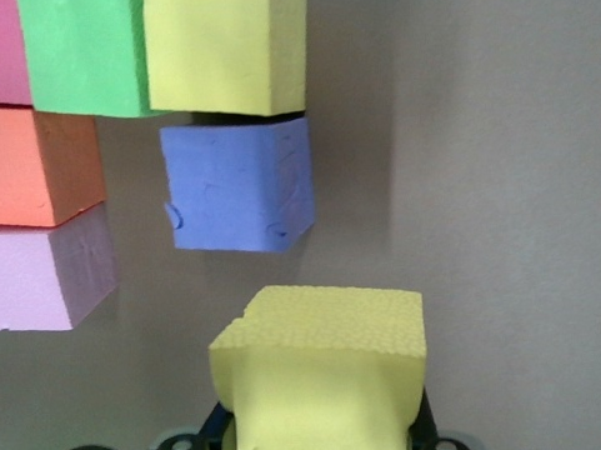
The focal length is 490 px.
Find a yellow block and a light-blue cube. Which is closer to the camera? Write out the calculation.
Yellow block: pixel (224, 21), depth ≈ 20.7 cm
Light-blue cube: pixel (241, 178), depth ≈ 23.0 cm
Depths: 20.7 < 23.0
Closer: yellow block
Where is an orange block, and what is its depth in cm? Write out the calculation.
Location: (26, 164)
Edge pixels: (29, 108), (29, 225)
Size in the image = 225 - 108 = 117 px
Physical size ≈ 6.1 cm
Depth = focal length × physical size / size in the image = 490 × 6.1 / 117 = 25.5 cm
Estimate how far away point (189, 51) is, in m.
0.21
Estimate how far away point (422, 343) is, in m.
0.13
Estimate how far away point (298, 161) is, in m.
0.26
